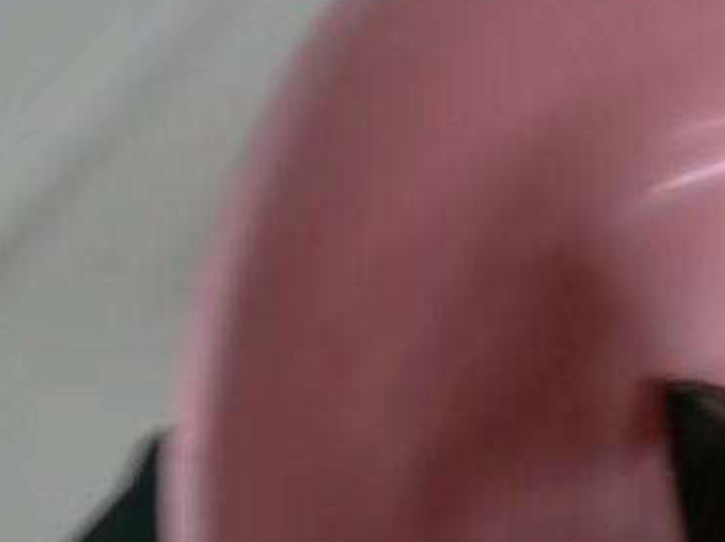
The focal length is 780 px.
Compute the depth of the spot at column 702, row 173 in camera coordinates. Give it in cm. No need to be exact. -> Its depth is about 10 cm.
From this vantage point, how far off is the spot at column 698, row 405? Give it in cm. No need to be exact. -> Close to 8 cm.
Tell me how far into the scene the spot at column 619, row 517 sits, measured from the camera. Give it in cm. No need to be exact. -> It's about 9 cm away.
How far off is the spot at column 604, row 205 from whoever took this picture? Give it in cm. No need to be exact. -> About 10 cm.
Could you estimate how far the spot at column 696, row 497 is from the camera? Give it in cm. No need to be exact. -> It's roughly 8 cm from the lens.
